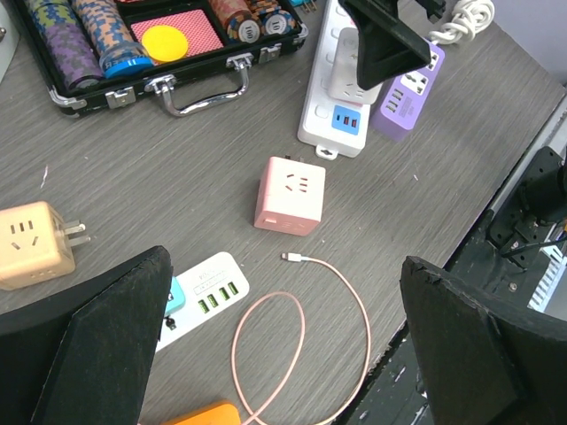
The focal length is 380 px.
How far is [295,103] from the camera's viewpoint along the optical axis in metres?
0.483

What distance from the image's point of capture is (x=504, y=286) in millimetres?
465

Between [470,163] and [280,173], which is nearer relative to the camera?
[280,173]

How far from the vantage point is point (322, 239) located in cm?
43.3

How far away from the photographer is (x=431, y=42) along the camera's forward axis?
53.4 centimetres

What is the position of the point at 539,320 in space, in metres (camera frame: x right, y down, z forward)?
(0.054, 0.023, 0.079)

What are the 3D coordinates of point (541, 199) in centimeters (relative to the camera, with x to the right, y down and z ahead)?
(33.0, -1.6, 47.6)

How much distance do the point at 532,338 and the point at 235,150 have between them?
400 millimetres

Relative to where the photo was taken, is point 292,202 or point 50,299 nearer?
point 50,299

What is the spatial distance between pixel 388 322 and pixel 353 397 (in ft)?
0.288

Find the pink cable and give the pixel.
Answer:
(355, 293)

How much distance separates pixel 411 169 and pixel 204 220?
0.273 meters

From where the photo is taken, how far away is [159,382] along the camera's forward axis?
351 millimetres

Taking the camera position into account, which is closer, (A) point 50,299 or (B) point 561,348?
(B) point 561,348

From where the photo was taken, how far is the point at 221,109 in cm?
45.5

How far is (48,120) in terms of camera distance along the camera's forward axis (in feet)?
1.321

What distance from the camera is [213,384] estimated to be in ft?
1.185

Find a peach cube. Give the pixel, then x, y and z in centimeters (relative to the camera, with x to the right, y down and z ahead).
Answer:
[11, 243], at (-21.5, 2.5, 30.7)

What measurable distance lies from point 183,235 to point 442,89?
422 mm
